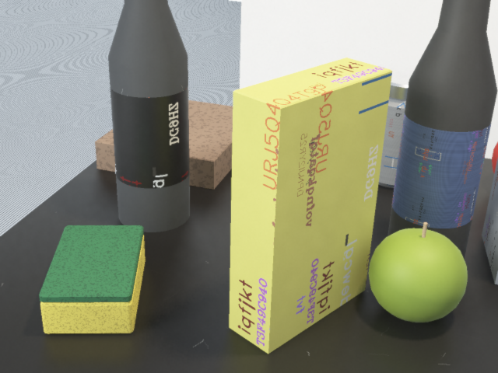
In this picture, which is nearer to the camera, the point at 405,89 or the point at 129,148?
the point at 129,148

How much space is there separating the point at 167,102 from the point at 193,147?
13.1cm

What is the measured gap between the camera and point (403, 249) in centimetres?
44.4

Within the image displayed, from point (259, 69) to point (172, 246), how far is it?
63.2 centimetres

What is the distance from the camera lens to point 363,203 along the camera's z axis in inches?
17.84

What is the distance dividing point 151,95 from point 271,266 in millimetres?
177

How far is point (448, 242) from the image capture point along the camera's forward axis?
453 mm

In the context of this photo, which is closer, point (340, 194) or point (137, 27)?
point (340, 194)

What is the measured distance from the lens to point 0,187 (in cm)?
240.0

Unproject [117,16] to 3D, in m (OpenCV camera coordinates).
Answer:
(-0.891, -1.148, 4.679)

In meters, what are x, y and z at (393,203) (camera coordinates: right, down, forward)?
(0.109, 0.013, 0.523)

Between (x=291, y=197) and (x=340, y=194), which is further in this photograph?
(x=340, y=194)

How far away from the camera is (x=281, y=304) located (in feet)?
1.388

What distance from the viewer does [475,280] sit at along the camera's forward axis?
20.18 inches

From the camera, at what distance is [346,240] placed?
17.85 inches

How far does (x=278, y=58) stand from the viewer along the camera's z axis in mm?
1106
